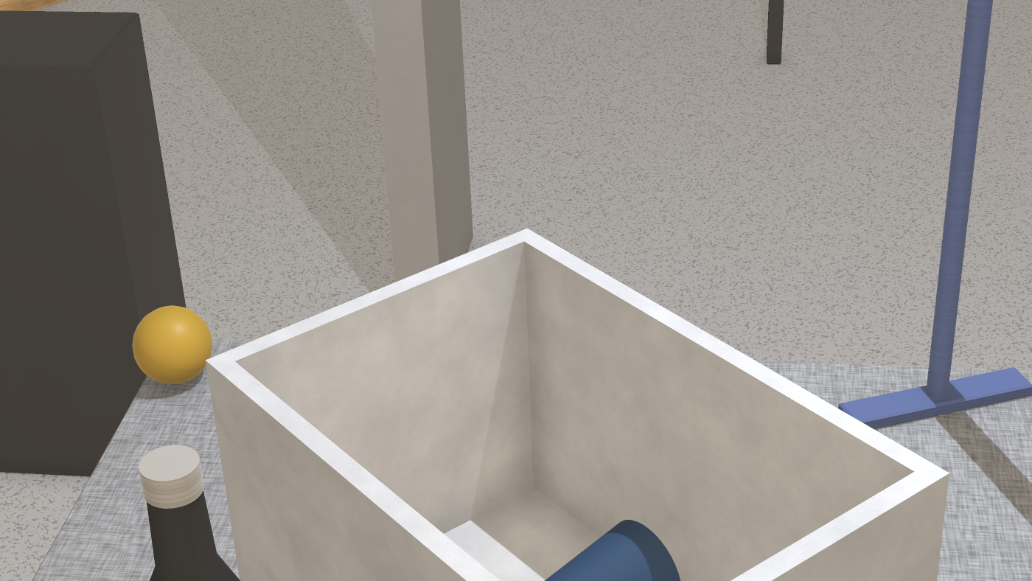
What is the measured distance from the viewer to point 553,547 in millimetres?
1235

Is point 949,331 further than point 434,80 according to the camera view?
No

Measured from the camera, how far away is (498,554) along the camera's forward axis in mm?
1231

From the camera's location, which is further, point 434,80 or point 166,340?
point 434,80

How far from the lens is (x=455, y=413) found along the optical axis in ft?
3.973

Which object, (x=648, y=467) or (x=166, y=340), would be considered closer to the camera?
(x=648, y=467)

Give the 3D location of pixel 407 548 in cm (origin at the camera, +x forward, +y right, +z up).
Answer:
(92.2, -5.9, -14.1)

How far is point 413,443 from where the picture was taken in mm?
1196

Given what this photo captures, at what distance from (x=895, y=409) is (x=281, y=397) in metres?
0.522

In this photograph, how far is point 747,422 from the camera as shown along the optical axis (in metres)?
1.051

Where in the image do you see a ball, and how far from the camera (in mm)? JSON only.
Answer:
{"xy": [172, 344], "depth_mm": 1403}

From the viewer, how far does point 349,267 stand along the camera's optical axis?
2998 millimetres

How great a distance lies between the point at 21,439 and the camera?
246.7 centimetres

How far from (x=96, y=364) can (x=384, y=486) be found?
1521 millimetres

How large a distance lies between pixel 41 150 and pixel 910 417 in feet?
4.268

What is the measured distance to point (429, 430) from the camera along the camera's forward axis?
1.201 metres

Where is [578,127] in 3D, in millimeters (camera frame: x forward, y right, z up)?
(3457, 128, 333)

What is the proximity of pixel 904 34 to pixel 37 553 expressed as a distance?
7.653 feet
